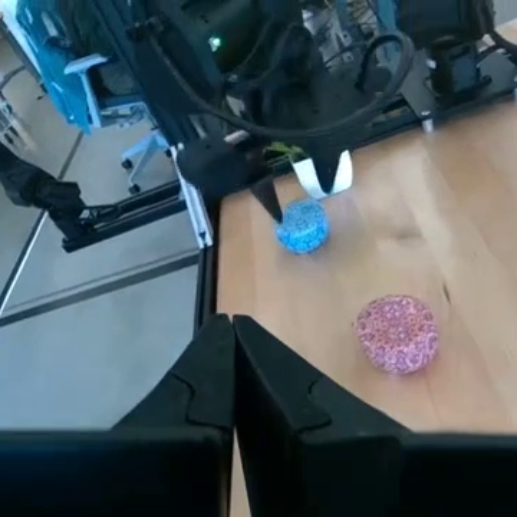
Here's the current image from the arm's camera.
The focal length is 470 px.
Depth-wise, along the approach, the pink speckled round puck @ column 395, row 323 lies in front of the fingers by 9.6 in.
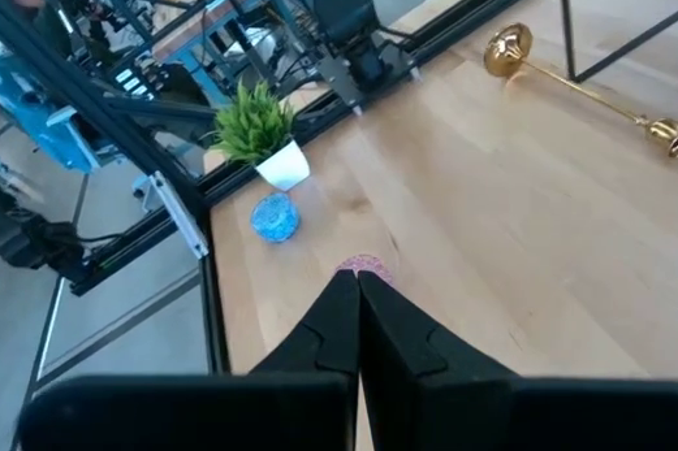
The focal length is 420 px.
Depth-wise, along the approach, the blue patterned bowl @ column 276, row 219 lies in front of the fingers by 16.4 in.
